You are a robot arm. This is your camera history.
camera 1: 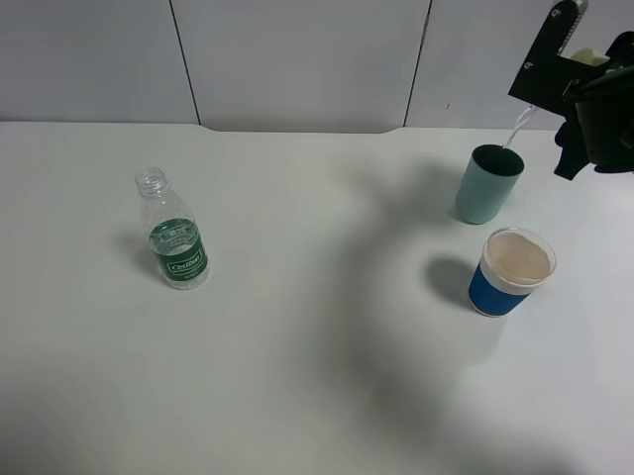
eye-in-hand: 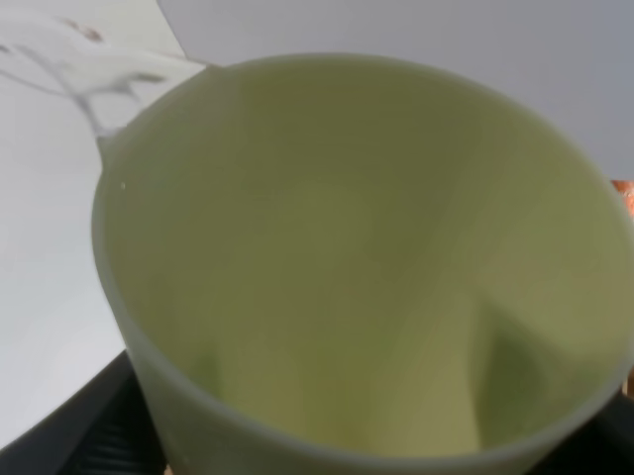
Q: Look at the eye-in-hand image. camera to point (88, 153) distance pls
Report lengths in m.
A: 0.278 m
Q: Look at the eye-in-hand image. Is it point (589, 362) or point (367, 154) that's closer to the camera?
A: point (589, 362)
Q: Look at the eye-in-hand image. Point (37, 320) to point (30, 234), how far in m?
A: 0.038 m
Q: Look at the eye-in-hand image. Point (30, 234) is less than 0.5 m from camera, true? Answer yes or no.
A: yes
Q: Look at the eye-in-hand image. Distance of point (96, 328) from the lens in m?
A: 0.296 m
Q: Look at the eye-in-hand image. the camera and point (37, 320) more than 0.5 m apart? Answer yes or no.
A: no
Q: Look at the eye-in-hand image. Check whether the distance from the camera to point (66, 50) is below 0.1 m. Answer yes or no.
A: no
